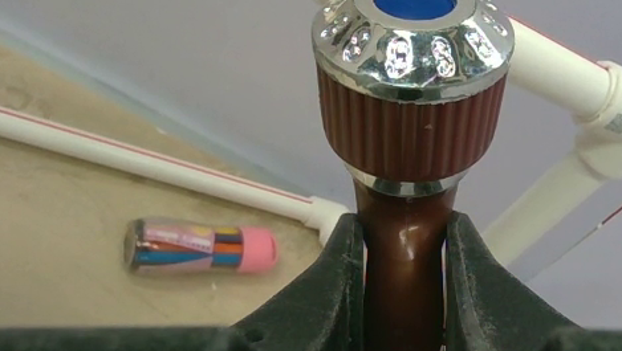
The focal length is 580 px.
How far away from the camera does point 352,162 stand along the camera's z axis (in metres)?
0.118

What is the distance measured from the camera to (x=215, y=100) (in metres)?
0.644

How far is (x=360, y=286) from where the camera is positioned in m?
0.095

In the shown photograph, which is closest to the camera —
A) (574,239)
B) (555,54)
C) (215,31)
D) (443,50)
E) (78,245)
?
(443,50)

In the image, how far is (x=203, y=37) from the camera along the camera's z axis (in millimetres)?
598

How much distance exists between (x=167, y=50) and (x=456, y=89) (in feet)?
1.829

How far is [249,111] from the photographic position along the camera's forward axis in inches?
25.24

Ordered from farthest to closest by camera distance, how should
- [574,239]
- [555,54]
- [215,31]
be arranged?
1. [574,239]
2. [215,31]
3. [555,54]

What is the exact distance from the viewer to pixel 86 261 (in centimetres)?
51.4

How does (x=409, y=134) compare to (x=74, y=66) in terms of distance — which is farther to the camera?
(x=74, y=66)

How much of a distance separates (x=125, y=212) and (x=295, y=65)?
0.692ft

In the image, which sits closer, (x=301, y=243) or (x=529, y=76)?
(x=529, y=76)

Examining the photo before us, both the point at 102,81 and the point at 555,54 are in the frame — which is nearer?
the point at 555,54

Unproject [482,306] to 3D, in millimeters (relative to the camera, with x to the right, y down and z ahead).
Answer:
(25, 19, 83)

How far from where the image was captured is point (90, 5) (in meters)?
0.609

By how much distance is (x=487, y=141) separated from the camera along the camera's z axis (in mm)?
114

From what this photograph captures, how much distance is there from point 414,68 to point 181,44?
21.33 inches

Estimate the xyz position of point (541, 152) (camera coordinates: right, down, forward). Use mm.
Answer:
(245, -24, 582)

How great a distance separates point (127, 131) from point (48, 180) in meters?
0.097

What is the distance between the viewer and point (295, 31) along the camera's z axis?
56.7 centimetres

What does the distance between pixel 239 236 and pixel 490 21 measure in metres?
0.455

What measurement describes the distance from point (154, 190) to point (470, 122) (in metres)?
0.511

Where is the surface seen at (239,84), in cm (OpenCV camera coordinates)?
(-7.2, -9.6, 62.3)
